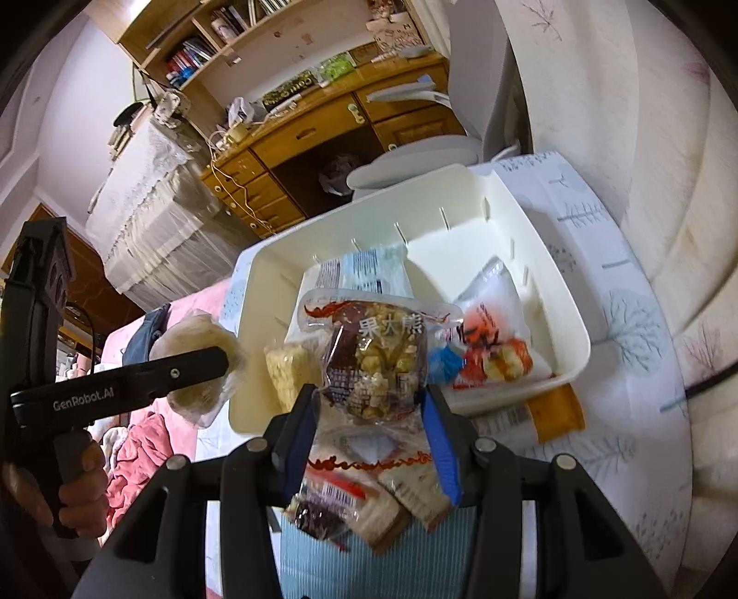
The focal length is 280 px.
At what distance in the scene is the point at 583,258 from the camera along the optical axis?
0.817ft

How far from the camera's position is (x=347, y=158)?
145.5 cm

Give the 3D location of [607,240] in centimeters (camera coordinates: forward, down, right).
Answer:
(24.1, -9.3, 28.7)

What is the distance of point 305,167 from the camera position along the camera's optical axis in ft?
4.40

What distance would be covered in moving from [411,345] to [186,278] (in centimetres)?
189.2

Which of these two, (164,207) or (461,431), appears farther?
(164,207)

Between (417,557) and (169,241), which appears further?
(169,241)

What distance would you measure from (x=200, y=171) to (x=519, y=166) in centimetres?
146.9

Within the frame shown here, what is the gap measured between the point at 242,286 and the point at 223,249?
1089mm

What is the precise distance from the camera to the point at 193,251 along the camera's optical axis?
1381 mm

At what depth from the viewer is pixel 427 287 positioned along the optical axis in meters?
0.32

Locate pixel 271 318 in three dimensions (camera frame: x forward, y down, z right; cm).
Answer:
(35.0, 0.1, -12.7)

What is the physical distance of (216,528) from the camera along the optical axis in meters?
0.28

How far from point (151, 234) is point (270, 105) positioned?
991mm

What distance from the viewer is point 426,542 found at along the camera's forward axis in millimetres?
197

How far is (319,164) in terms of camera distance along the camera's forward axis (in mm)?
1455

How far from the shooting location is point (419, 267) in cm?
33.9

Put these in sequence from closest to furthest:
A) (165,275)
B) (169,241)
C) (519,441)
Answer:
(519,441), (169,241), (165,275)

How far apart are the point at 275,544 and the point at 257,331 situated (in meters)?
0.27

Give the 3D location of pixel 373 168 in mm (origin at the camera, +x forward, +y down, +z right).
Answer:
(452, -265, 7)

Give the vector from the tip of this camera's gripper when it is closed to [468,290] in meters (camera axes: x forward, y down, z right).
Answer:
(0.100, -0.060, 0.083)

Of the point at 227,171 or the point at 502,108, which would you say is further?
the point at 227,171

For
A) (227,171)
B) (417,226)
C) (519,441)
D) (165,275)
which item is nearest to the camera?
(519,441)

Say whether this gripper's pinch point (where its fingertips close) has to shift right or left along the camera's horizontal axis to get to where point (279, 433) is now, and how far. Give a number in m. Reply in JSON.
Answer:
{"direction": "left", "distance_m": 0.031}

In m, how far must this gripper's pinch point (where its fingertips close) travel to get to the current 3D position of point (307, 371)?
0.15

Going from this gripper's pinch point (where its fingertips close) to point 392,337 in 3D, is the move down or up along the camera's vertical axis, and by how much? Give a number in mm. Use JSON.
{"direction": "up", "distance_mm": 28}

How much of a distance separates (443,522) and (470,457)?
19.8 cm
